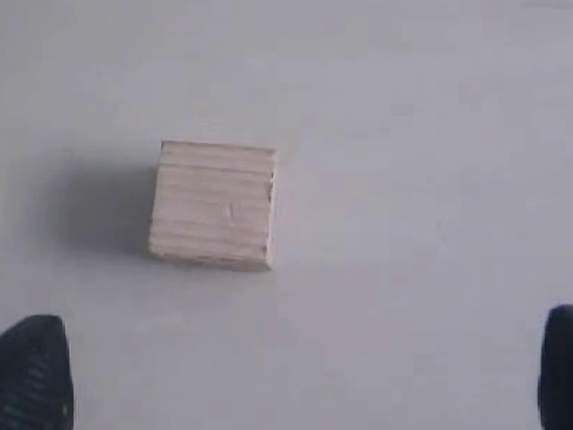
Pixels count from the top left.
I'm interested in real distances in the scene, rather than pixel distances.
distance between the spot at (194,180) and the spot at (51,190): 9.5 centimetres
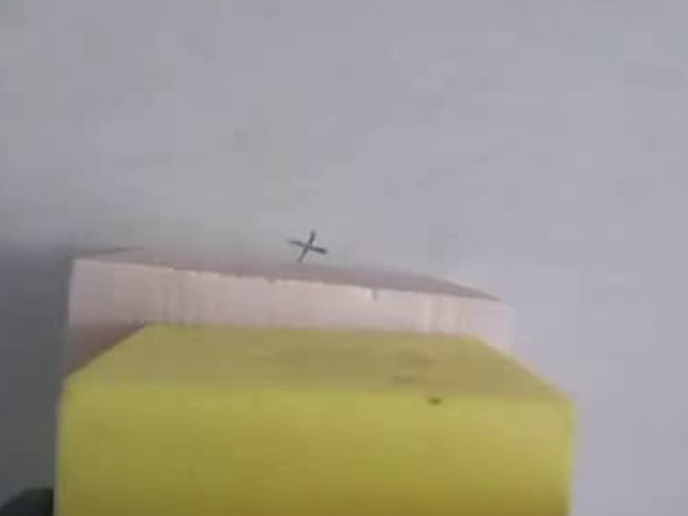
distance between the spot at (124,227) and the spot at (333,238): 5.4 centimetres
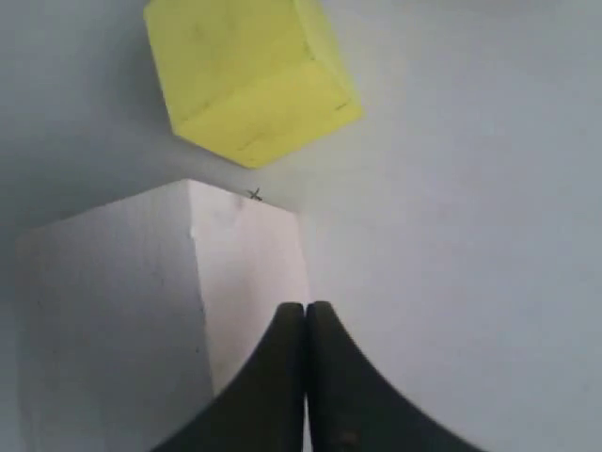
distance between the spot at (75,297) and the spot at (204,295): 5.0 centimetres
